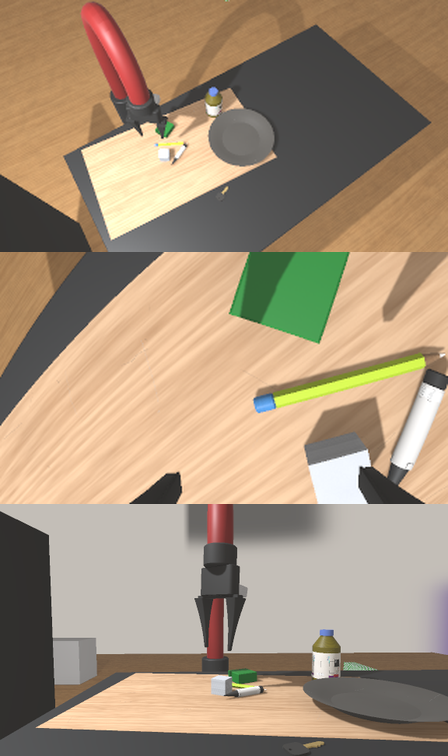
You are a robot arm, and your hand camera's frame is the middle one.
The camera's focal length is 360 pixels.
what depth is the block @ (336, 471) at
[meters]
0.173 metres.
How far apart are the block @ (336, 471) and the pencil @ (343, 382) in real space, point to point? [meters]
0.049 metres.
Depth ordering question: point (43, 433) in front of the marker @ (418, 424) relative to the camera? True or false?
False.
